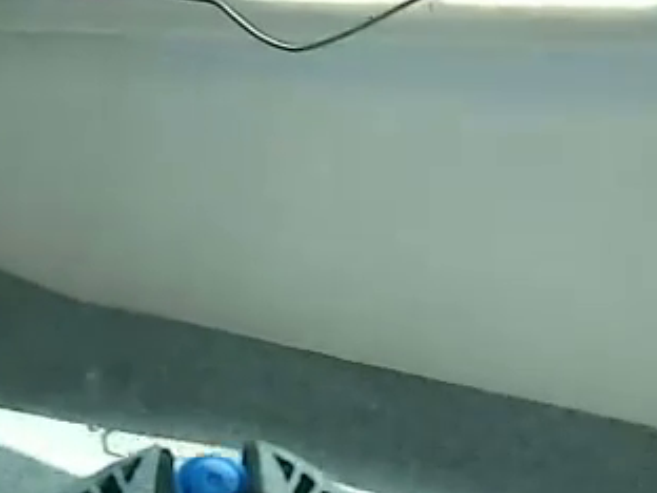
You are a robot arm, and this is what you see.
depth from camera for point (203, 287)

70.8 centimeters, roughly.

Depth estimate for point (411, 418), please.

About 61.1 centimeters.

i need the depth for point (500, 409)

60.7 centimeters.

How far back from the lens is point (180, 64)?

Roughly 59.7 centimeters.

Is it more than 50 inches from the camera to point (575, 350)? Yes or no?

no

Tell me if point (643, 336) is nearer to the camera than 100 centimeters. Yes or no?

yes

